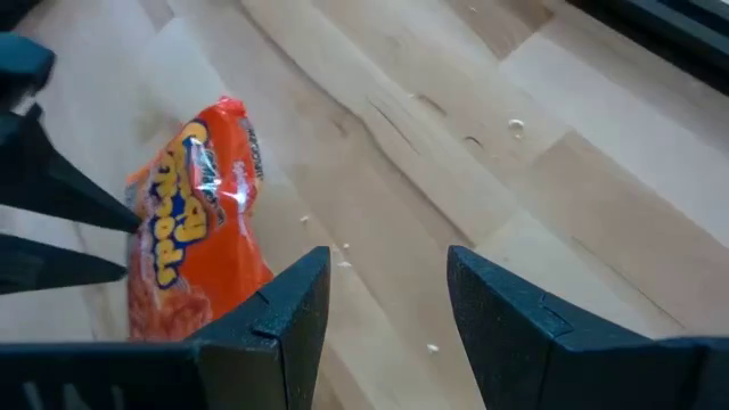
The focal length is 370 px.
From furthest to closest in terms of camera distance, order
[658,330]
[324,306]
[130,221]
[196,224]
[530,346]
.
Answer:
[130,221]
[196,224]
[658,330]
[324,306]
[530,346]

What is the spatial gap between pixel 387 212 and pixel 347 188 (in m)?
0.03

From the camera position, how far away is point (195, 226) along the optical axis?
0.608 feet

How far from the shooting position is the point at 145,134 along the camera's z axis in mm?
295

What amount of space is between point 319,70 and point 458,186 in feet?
0.42

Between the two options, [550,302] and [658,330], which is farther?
[658,330]

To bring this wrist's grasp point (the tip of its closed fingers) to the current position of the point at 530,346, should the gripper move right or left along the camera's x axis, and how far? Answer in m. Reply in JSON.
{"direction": "right", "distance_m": 0.020}

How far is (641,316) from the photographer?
0.15 metres

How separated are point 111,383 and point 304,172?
0.20 metres

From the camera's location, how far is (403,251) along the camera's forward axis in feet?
0.64

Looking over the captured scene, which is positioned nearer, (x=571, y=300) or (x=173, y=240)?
(x=571, y=300)

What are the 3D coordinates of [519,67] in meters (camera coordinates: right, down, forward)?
(0.087, -0.076, 0.203)

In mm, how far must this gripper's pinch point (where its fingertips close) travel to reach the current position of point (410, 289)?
85

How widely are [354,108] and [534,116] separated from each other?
104mm

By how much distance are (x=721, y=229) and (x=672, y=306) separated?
0.04 metres

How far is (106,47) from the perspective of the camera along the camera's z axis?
0.35m

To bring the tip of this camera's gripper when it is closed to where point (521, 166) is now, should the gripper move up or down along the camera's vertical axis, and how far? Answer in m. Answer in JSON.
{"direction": "up", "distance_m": 0.038}

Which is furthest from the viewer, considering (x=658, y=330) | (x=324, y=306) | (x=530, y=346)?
(x=658, y=330)

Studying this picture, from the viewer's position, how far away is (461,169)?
0.20 m

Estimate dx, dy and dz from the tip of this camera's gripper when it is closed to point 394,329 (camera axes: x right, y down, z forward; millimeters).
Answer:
(5, 44, 77)

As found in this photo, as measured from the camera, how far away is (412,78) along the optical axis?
0.739 ft

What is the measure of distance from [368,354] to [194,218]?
0.368 ft

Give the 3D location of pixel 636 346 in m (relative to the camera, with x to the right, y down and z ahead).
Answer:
(0.034, 0.017, 0.045)

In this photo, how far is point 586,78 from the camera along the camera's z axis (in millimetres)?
189

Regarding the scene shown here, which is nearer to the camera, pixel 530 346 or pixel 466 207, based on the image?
pixel 530 346

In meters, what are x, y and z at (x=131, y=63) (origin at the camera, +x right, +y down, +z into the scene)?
(-0.209, -0.129, 0.331)

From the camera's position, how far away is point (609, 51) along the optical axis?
18.9cm
